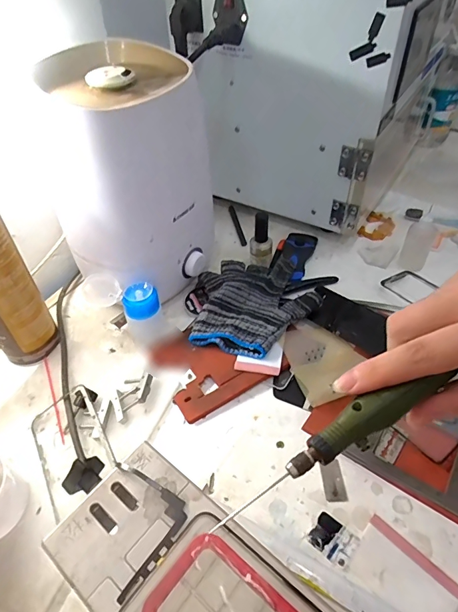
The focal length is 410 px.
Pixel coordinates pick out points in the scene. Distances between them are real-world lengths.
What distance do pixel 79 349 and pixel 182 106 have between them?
298mm

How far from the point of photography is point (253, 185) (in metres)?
0.63

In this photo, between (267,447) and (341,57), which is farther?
(341,57)

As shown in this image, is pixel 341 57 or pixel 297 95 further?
pixel 297 95

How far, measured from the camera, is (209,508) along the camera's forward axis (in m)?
0.22

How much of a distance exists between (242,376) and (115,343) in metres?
0.17

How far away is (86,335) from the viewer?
50.8cm

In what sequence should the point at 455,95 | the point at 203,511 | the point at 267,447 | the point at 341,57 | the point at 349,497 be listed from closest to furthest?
the point at 203,511, the point at 349,497, the point at 267,447, the point at 341,57, the point at 455,95

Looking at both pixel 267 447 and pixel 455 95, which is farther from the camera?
pixel 455 95

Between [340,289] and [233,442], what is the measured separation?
0.833 feet

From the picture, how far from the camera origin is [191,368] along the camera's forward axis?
46.6 centimetres

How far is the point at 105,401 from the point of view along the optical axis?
43.0 centimetres

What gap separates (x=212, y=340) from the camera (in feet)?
1.52

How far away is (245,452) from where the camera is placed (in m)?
0.40

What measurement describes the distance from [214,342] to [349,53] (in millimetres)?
351

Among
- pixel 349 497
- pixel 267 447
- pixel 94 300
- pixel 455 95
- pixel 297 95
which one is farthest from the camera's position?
pixel 455 95

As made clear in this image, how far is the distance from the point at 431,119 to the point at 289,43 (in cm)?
46.1

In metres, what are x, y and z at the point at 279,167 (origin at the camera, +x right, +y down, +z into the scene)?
(0.072, -0.199, 0.584)

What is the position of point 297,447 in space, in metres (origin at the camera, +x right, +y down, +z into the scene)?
(0.068, 0.140, 0.403)

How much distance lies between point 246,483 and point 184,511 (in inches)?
6.77

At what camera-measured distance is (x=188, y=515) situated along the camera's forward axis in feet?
0.72

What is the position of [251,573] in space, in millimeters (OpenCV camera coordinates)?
(11, 131, 200)

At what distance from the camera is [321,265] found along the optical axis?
1.914 ft
